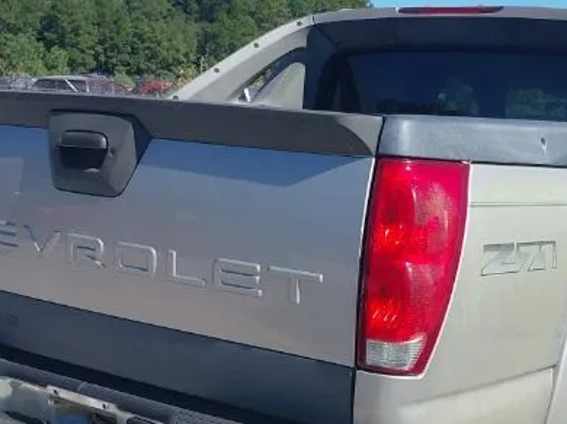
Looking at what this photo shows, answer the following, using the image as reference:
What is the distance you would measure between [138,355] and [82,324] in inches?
9.3

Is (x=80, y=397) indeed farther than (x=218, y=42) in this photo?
No

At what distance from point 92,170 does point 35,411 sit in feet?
2.38

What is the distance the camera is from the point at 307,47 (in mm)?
4657

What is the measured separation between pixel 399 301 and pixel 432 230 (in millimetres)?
187

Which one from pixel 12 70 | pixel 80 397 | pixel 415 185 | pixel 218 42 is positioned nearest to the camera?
pixel 415 185

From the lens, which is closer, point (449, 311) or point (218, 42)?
point (449, 311)

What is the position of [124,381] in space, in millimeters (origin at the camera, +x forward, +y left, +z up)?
(2911, 453, -485)

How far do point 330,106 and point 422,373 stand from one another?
94.0 inches

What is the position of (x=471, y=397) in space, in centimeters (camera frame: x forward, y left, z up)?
(250, -48, -47)

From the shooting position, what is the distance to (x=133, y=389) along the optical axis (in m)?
2.89

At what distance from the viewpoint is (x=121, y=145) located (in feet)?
9.39

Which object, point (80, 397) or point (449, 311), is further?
point (80, 397)

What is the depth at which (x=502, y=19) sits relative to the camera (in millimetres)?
4033

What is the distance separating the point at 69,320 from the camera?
3005 mm

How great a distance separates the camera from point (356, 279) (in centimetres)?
239

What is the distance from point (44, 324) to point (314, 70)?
2012mm

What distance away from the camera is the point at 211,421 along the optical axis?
8.52ft

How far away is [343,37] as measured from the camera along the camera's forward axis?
4556 mm

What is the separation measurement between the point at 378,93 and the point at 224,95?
0.71 metres

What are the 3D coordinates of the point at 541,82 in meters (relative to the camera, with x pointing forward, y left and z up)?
(4.01, -1.03, 0.52)

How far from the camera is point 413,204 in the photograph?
93.0 inches

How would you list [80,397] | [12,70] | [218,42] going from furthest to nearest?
[218,42], [12,70], [80,397]
